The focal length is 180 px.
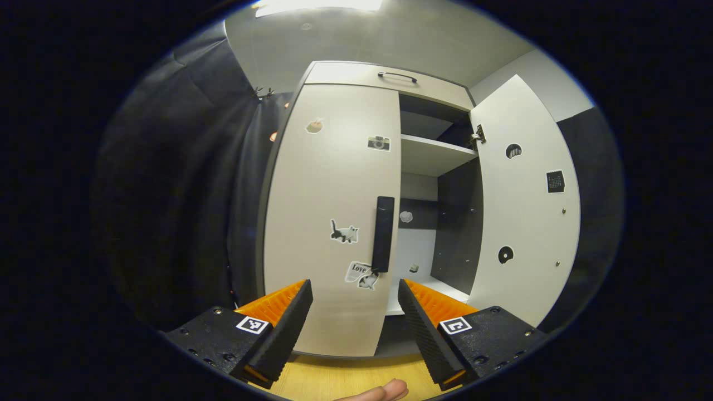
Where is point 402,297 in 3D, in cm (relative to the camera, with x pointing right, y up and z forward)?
(4.0, -9.0, 12.8)

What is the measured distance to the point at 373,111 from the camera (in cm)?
34.6

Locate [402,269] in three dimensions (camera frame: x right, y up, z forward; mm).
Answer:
(180, -289, 626)

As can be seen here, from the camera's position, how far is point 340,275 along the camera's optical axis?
297 millimetres

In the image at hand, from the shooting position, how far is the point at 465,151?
0.380 meters

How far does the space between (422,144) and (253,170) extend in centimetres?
76.2

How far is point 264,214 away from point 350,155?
204mm

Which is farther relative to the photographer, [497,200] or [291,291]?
[497,200]

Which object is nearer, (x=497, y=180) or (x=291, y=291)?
(x=291, y=291)

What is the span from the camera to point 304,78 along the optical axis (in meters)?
0.354

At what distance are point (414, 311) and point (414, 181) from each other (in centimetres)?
62.2

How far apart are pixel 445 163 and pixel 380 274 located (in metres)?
0.415

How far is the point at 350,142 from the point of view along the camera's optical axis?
32.8 cm

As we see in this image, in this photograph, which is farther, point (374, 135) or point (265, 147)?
point (265, 147)

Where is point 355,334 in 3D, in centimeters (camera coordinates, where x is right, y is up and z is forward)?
(0.0, -32.8, 29.1)

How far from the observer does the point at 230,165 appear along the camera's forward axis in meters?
0.677

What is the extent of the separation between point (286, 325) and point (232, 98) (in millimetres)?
940

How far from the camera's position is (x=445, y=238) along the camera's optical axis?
1.807 ft

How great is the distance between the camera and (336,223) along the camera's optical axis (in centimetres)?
30.6

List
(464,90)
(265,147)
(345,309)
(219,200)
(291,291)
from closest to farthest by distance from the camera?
(291,291) < (345,309) < (464,90) < (219,200) < (265,147)

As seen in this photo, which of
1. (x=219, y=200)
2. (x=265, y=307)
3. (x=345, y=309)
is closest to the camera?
(x=265, y=307)

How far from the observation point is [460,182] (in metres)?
0.483

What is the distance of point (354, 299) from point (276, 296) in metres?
0.240
